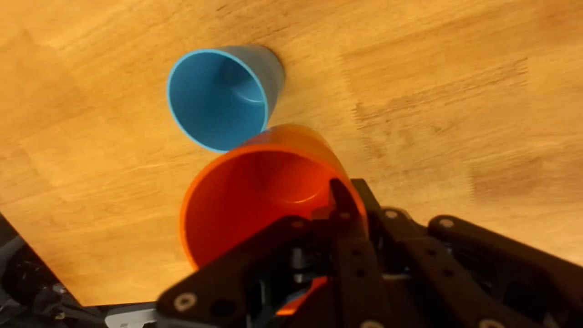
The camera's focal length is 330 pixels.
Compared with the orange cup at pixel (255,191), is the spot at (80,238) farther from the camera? Yes.
